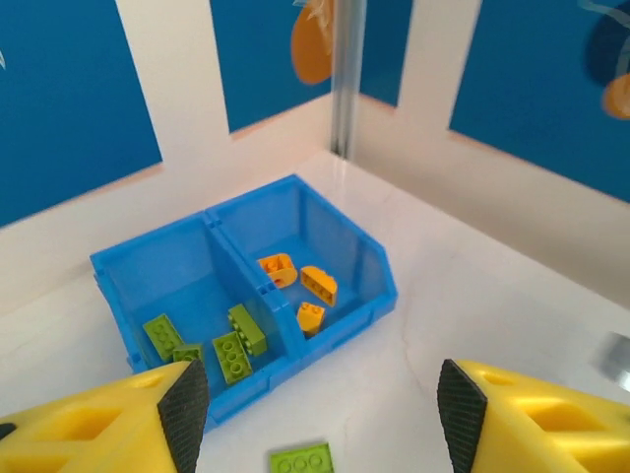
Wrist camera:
In terms of distance to the camera, which is greater: the flat green brick @ (302,459) or the bin @ (379,277)?
The bin.
Is it more than 600 mm from the camera to point (440,458)? (Y/N)
N.
Identify whichever of point (149,302) and point (477,419) lies farther from the camera.
Point (149,302).
Which would the camera see as farther away: point (566,323) or point (80,28)?
Point (566,323).
From where the camera is, is point (214,114) the more distant one compared to point (127,412)? (Y/N)
Y.
Estimate the distance that separates the flat green brick @ (302,459) and the bin @ (379,277). Answer in mm.
Around 227 mm.
How far off is point (477,419) from point (566,323) (mm)?
Around 574 mm.
Between point (440,458) and point (214,114), how far is it (mm)?
Around 568 mm.
